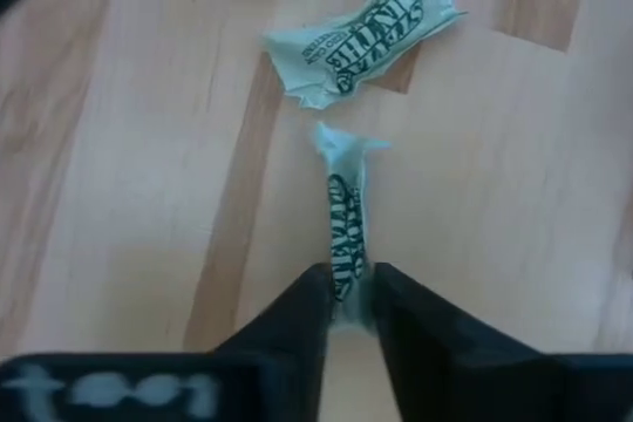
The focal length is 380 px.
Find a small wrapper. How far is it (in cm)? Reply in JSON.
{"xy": [333, 54], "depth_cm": 9.7}
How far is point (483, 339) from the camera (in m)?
0.063
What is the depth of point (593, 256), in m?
0.117
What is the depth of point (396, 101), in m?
0.111
